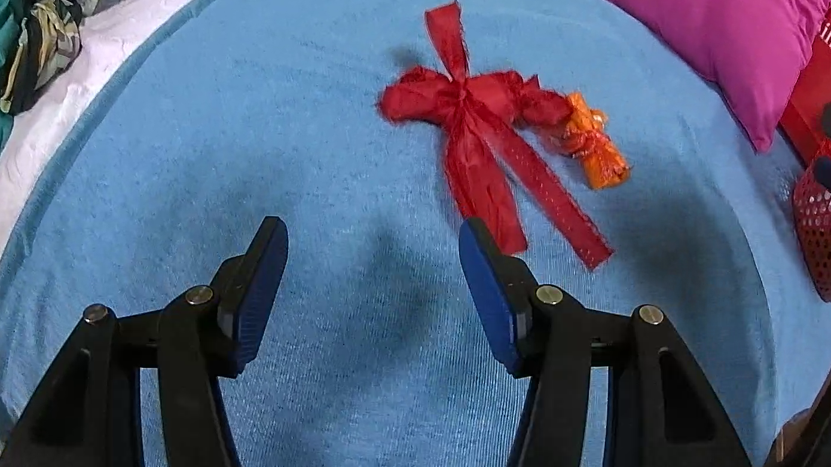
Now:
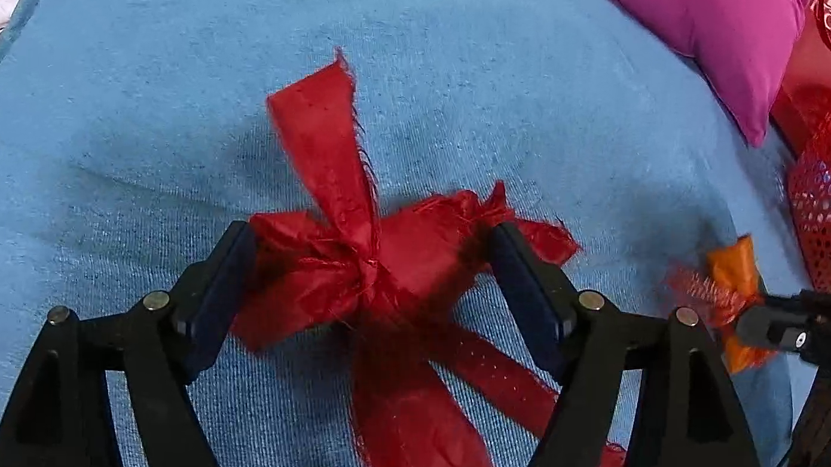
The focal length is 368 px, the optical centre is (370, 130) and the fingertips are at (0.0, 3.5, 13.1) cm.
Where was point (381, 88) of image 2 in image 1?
[480, 48]
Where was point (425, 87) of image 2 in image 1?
[505, 53]
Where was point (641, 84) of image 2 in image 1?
[654, 81]
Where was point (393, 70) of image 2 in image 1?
[488, 41]
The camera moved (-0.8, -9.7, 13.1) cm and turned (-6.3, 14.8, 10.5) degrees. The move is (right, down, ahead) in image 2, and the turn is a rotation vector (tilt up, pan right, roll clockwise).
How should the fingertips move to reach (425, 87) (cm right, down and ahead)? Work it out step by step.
In image 1: (505, 53)
Lens distortion: too large to triangulate
Depth ~ 19.1 cm
Right of the camera = (x - centre x) * depth / focal length = (425 - 370) * 19.1 / 368 = 2.9 cm
Down from the camera = (y - centre y) * depth / focal length = (87 - 130) * 19.1 / 368 = -2.2 cm
From the fingertips = (right, down, depth) - fingertips = (2.9, -2.2, 19.1) - (0.0, 3.5, 13.1) = (2.9, -5.7, 6.0) cm
Is that point where the fingertips would close? no
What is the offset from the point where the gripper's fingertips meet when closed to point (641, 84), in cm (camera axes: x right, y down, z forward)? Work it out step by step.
In image 1: (654, 81)
Lens distortion: too large to triangulate
Depth ~ 22.1 cm
Right of the camera ~ 20.5 cm
Down from the camera ~ -3.5 cm
From the fingertips = (right, down, depth) - fingertips = (20.5, -3.5, 22.1) - (0.0, 3.5, 13.1) = (20.5, -7.0, 9.0) cm
Is that point where the fingertips would close? no
